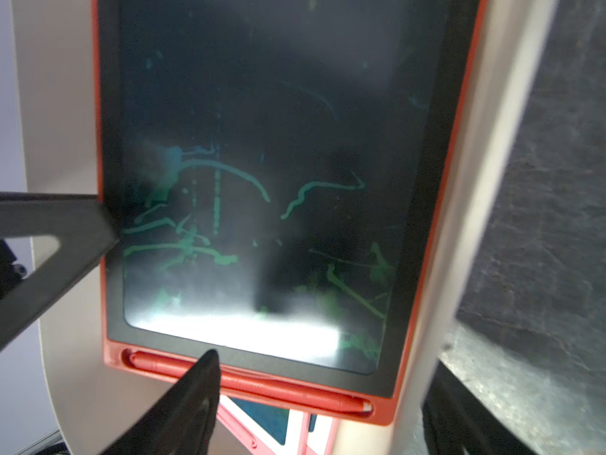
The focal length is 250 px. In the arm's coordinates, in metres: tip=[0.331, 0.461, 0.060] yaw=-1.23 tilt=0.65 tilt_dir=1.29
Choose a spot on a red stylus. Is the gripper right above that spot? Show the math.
Red stylus: at (296, 389)
Going straight down, the gripper lands at: (320, 363)
Gap right in the image ≈ -0.010 m
Gap up in the image ≈ -0.012 m
Image right, in the arm's axes = (cos(yaw), sin(yaw)) = (cos(-1.23), sin(-1.23)) = (0.334, -0.942)
Image up, in the arm's axes = (-sin(yaw), cos(yaw)) = (0.942, 0.334)
Move = gap right * image right + gap up * image up = -0.010 * (0.334, -0.942) + (-0.012) * (0.942, 0.334) = (-0.015, 0.005) m
New position = tip + move = (0.331, 0.461) + (-0.015, 0.005) = (0.316, 0.466) m
Length of the move = sqrt((-0.015)^2 + 0.005^2) = 0.016 m
Lined up (within 0.02 m)? 0.016 < 0.02, so yes
